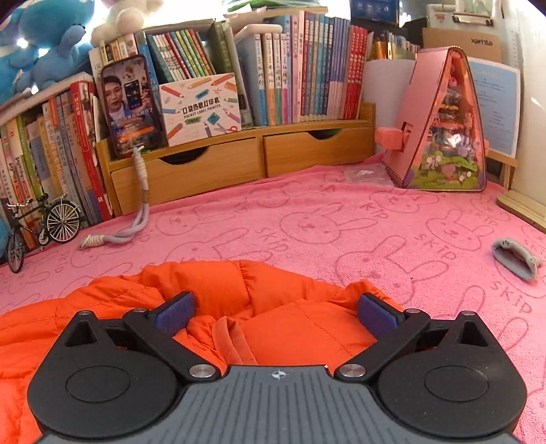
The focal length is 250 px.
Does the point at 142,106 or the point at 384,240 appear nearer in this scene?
the point at 384,240

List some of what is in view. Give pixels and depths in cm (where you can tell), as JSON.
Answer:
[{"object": "phone", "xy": [131, 102], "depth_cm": 29.7}, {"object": "corded strap", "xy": [120, 239], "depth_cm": 27.0}, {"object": "pink toy house", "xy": [440, 126], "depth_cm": 30.6}, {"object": "grey sock", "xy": [515, 260]}]

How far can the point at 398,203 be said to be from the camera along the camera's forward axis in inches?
12.40

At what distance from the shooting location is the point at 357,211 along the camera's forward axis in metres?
0.305

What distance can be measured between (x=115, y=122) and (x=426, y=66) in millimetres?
484

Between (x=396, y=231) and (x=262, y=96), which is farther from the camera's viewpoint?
(x=262, y=96)

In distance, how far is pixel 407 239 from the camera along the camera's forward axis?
0.243 m

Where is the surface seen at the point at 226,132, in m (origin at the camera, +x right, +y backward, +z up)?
(-0.078, -0.352, 0.153)

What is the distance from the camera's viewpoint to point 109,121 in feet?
0.949

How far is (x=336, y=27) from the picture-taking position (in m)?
0.366

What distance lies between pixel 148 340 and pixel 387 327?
0.089 m

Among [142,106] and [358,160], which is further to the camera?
[358,160]

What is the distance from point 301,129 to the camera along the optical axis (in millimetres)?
398

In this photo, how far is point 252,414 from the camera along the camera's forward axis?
4.1 cm

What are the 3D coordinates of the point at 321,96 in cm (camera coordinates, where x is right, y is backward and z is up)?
(8.2, -42.9, 26.2)

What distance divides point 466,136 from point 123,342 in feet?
1.529

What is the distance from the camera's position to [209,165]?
35.6 centimetres

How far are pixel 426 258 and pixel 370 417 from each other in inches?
8.50
